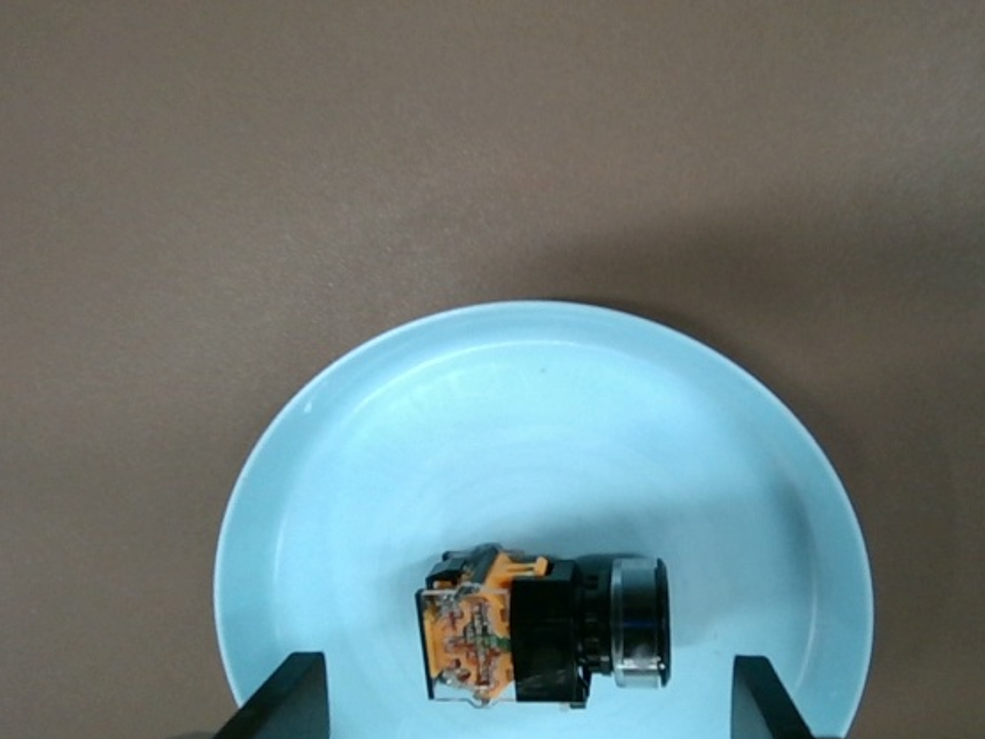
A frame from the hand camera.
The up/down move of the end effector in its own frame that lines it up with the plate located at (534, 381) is 7.4cm up.
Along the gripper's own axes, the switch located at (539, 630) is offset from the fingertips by 0.2cm to the right, 1.0cm up and 1.4cm forward.
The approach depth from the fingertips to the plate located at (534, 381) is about 3.4cm.
